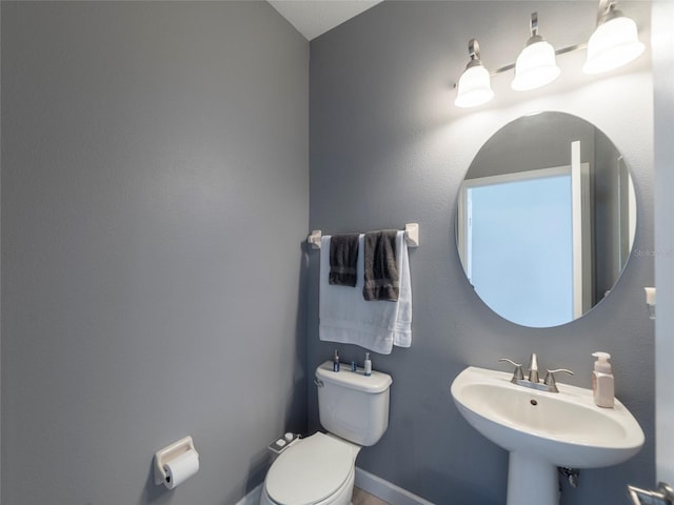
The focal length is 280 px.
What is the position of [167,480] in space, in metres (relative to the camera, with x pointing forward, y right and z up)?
(1.03, -0.63, -0.84)

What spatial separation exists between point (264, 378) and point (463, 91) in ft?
5.47

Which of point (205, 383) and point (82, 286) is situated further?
point (205, 383)

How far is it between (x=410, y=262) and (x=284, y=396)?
105 centimetres

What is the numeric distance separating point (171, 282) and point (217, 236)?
277 millimetres

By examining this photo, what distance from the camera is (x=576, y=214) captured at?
107cm

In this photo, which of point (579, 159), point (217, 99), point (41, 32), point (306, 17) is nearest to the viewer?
point (41, 32)

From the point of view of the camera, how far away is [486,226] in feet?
4.09

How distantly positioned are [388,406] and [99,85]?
1804mm

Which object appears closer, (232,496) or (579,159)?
(579,159)

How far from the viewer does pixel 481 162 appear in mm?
1238

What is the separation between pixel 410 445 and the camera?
4.68ft

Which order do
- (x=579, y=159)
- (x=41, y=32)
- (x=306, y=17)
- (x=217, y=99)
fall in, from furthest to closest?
(x=306, y=17) → (x=217, y=99) → (x=579, y=159) → (x=41, y=32)

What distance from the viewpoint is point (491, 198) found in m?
1.24

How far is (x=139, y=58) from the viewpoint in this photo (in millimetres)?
1020

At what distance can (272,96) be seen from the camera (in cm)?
154

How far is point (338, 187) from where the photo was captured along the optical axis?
167 cm

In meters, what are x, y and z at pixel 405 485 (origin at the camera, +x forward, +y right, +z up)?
(1.44, 0.35, -1.20)

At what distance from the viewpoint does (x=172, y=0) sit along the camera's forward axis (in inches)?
43.4

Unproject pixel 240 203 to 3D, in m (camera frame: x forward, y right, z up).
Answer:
(1.38, -0.47, 0.24)

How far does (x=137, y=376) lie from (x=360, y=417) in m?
1.01

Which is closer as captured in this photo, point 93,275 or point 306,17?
point 93,275

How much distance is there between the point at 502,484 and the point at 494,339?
0.61 meters
